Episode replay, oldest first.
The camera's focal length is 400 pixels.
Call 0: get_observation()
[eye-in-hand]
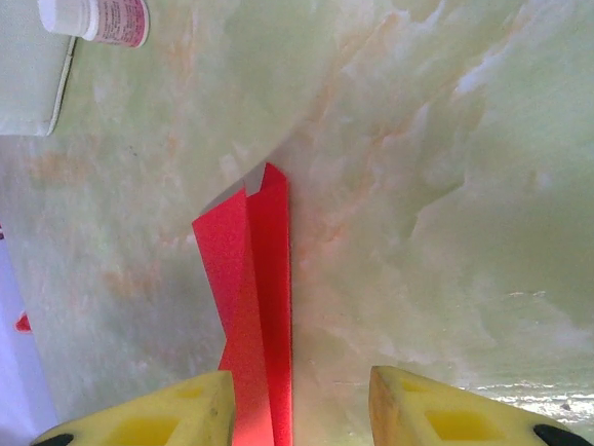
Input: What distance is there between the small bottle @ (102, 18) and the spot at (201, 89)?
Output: approx. 2.8 in
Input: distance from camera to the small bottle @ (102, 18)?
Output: approx. 8.6 in
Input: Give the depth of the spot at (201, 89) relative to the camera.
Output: approx. 8.4 in
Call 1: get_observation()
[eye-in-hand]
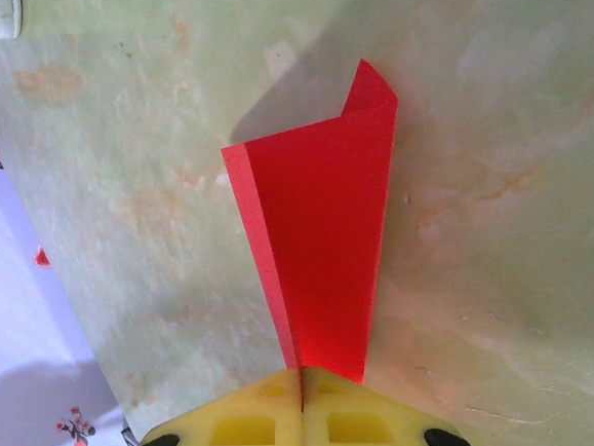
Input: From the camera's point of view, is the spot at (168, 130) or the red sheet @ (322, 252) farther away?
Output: the spot at (168, 130)
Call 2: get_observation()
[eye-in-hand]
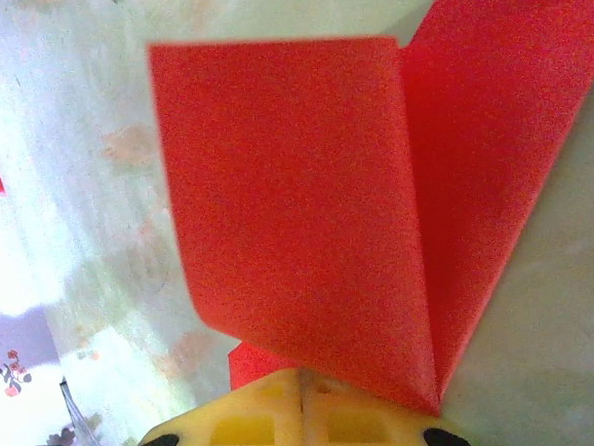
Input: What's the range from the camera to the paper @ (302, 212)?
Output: approx. 2.6 in
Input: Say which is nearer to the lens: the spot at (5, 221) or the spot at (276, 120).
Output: the spot at (276, 120)
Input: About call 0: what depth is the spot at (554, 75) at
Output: approx. 4.2 in
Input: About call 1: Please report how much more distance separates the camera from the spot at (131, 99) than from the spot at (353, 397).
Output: approx. 5.1 in
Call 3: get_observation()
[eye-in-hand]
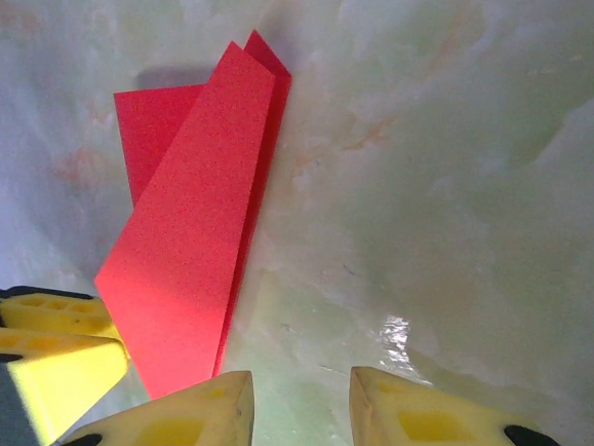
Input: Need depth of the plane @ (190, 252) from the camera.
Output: approx. 5.2 in
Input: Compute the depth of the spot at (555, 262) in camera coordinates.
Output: approx. 2.8 in
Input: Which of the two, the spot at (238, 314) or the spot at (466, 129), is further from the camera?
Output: the spot at (238, 314)
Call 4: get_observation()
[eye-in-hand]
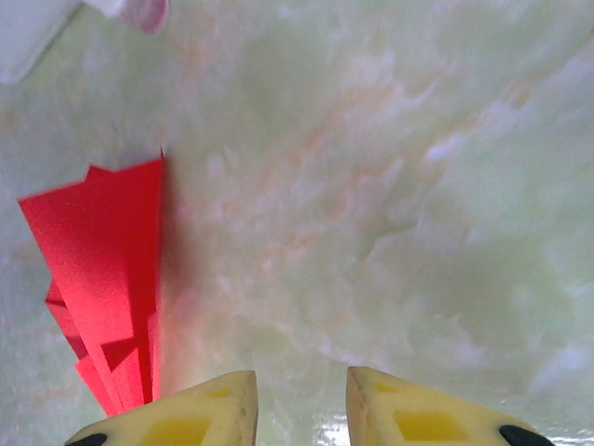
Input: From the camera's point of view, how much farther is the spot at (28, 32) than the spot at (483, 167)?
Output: approx. 6.8 in
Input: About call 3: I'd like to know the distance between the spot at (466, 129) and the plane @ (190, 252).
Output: approx. 3.6 in
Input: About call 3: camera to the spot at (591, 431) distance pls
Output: approx. 2.9 in
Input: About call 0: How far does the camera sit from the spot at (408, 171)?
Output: approx. 5.5 in
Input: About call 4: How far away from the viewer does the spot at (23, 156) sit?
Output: approx. 14.3 in
